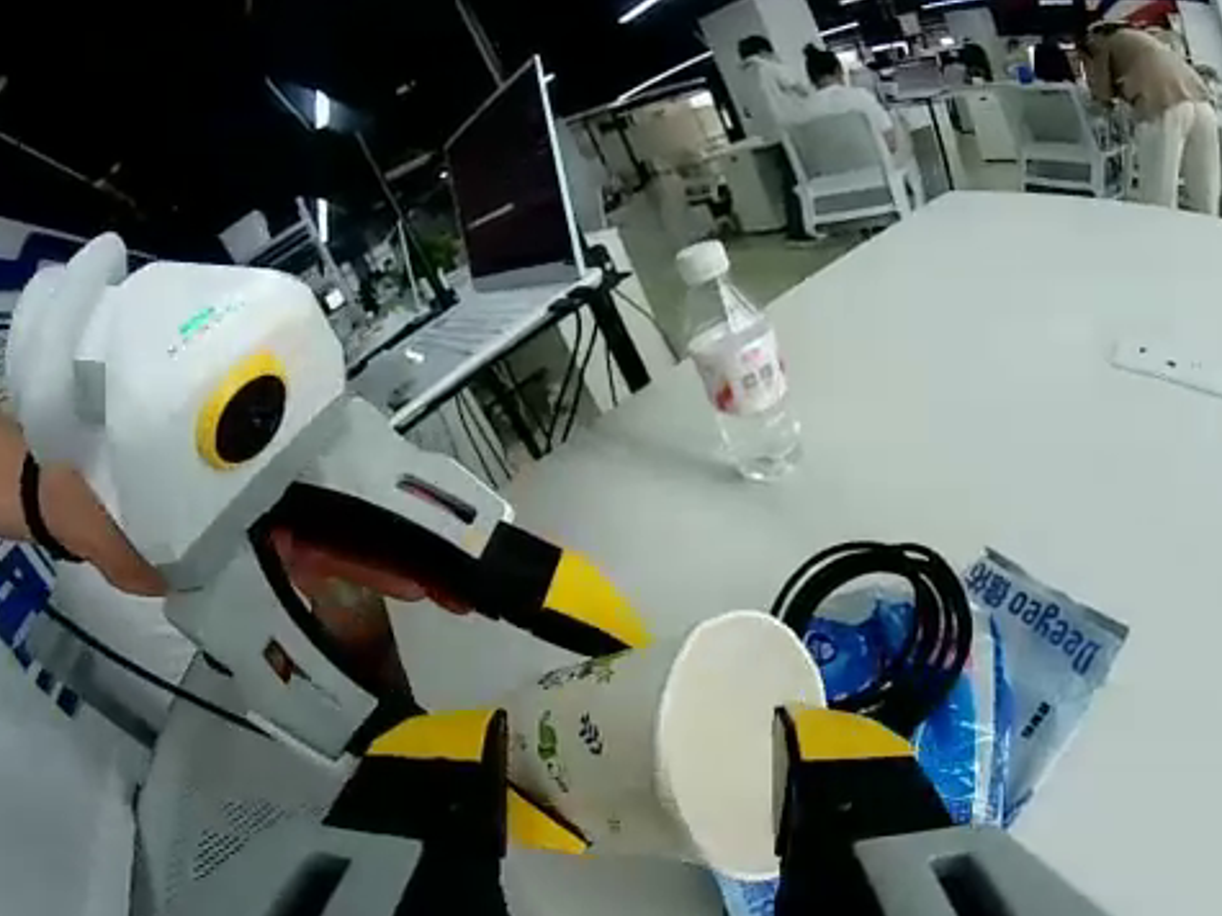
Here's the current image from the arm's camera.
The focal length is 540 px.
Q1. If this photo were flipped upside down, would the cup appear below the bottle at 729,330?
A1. no

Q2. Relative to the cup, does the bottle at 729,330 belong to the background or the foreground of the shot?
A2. the background

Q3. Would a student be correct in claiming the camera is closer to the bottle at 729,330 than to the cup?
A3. no

